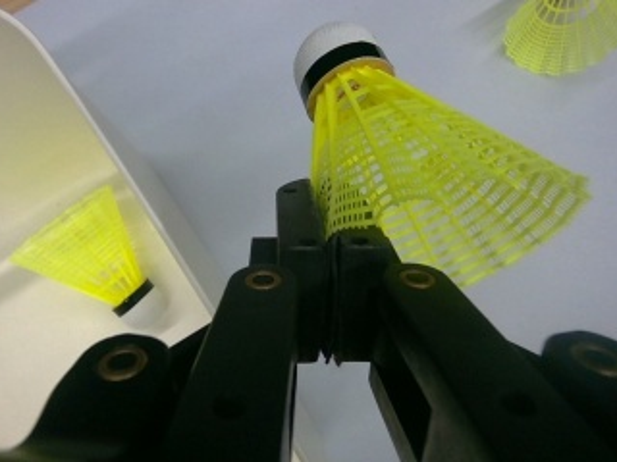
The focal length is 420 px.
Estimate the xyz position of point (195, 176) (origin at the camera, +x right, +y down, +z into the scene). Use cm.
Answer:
(-7.4, -3.6, 27.1)

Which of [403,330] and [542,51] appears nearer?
[403,330]

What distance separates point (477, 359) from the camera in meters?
0.060

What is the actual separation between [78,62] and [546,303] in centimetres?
35.2

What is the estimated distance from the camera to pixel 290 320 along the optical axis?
0.067 metres

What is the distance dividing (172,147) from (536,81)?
0.840ft

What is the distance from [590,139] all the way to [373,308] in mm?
292

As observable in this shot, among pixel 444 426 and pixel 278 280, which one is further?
pixel 278 280

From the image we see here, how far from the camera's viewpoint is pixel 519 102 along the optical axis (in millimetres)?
298

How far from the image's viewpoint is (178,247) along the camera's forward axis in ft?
0.430

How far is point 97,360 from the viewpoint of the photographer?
5.9cm

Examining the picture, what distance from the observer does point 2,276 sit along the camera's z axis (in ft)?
0.812

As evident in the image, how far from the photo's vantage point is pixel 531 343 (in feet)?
0.923

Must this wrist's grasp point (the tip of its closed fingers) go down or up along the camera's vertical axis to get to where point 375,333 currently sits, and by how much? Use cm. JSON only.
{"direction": "down", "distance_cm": 2.6}

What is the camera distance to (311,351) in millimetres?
90

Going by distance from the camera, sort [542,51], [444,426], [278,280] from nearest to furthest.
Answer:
[444,426] < [278,280] < [542,51]

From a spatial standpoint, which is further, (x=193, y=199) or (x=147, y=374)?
(x=193, y=199)

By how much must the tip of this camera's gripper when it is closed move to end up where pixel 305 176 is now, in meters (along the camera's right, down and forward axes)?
(-0.001, -0.032, 0.170)

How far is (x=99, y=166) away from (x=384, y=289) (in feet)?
0.755

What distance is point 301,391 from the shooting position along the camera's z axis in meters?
0.264

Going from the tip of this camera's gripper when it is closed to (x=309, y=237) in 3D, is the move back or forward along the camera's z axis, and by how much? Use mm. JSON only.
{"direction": "back", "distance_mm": 18}

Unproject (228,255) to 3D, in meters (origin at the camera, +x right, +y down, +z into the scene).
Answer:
(-0.052, 0.016, 0.268)

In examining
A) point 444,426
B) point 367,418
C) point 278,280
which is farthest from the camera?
point 367,418

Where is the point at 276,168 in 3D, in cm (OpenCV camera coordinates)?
(-2.1, -4.1, 27.7)

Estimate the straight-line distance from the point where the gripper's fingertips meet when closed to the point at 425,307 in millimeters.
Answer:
45

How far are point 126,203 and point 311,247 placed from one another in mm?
209

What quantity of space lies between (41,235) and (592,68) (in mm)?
372
